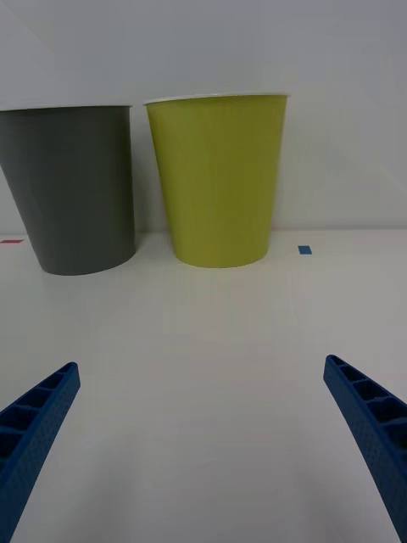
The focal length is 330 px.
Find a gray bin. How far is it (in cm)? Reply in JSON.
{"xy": [72, 185], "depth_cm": 43.5}
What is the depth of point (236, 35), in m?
0.500
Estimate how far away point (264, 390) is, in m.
0.274
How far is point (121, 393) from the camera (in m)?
0.279
